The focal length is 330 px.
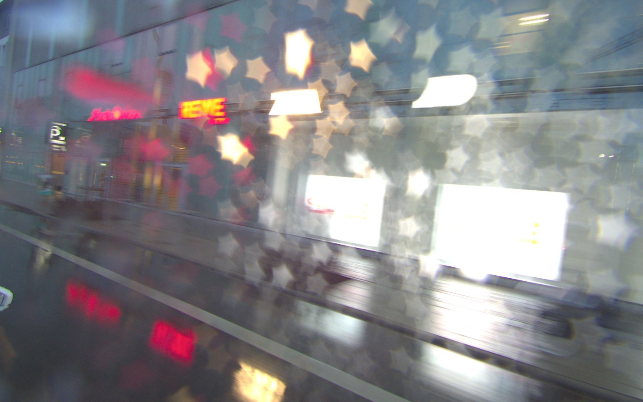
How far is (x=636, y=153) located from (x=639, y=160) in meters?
0.22

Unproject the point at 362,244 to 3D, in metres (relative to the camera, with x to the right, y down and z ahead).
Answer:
(1.22, 1.00, 10.12)

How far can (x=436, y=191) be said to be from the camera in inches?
373

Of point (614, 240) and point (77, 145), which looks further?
point (77, 145)

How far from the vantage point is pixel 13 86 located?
95.3 ft

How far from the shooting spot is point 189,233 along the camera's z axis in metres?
10.8

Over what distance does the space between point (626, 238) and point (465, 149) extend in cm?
429

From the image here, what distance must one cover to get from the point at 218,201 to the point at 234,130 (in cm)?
294

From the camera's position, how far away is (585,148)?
7.37 m

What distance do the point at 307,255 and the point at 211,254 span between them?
106 inches

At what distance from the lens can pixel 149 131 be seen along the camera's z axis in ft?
55.9

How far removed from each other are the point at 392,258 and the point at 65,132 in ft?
76.3

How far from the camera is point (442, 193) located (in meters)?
9.13

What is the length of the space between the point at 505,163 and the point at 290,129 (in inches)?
292

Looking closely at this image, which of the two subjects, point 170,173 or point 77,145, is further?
point 77,145

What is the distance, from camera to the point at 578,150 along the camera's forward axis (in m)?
7.41

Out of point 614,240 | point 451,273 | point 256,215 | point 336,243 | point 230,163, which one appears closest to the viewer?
point 614,240

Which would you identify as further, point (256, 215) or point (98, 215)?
point (256, 215)

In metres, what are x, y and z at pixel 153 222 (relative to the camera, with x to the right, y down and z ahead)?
(-6.30, 0.47, 12.27)

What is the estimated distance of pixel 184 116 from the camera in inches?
588

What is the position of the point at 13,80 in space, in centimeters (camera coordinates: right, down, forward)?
(-2761, -1112, 2953)

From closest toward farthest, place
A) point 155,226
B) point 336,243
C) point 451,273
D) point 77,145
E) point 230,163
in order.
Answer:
point 451,273 → point 336,243 → point 155,226 → point 230,163 → point 77,145

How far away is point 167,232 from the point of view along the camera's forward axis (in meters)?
10.4
